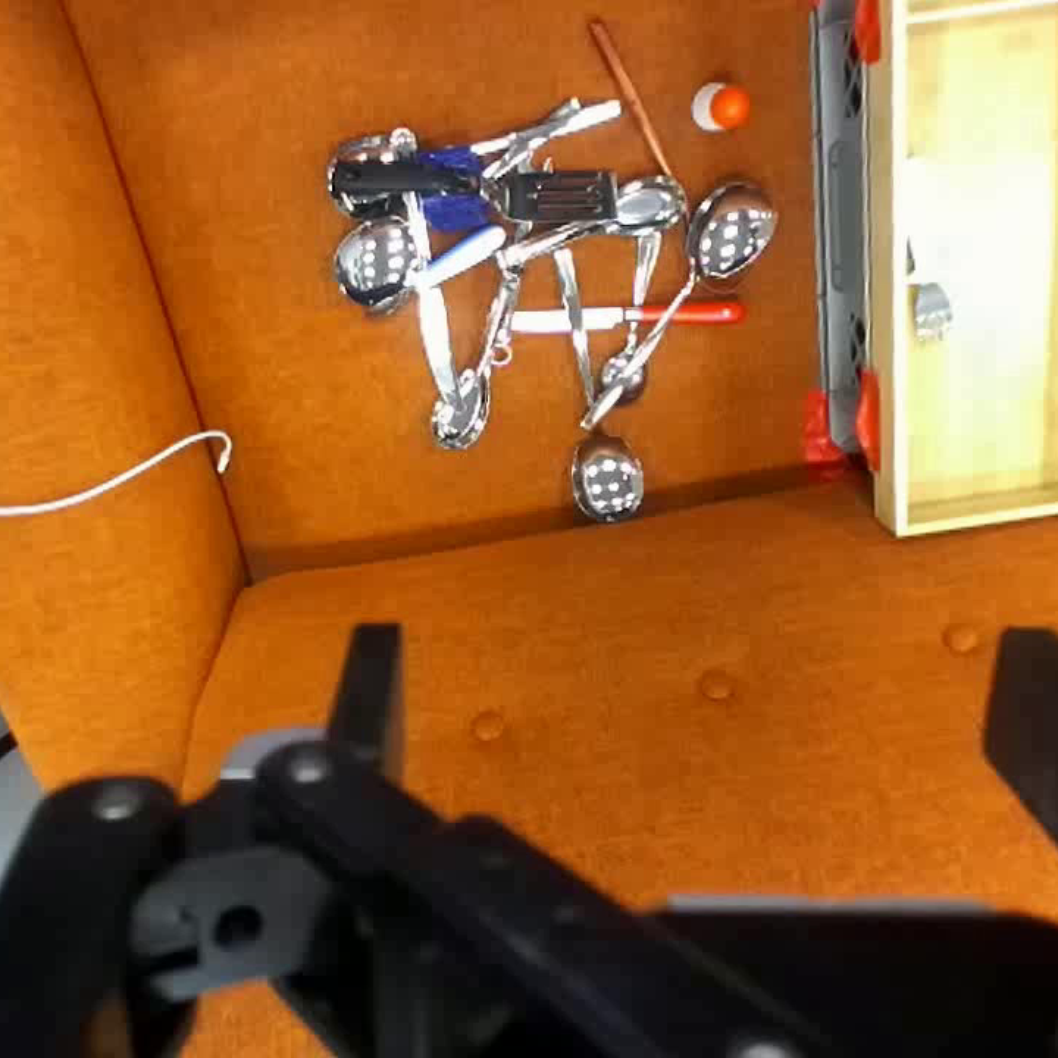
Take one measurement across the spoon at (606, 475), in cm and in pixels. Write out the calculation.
Real size ≈ 7.9 cm
Edge pixels: (606, 434), (606, 522)
Size in the image = 522 - 434 = 88 px
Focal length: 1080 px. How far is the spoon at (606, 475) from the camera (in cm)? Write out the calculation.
Distance from the camera = focal length × real size / size in the image = 1080 × 7.9 / 88 = 97.0 cm
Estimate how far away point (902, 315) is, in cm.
76.1
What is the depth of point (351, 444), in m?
0.954
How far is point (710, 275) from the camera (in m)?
0.887
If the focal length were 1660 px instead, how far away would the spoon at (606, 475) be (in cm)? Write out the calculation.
Distance from the camera = focal length × real size / size in the image = 1660 × 7.9 / 88 = 149.0 cm
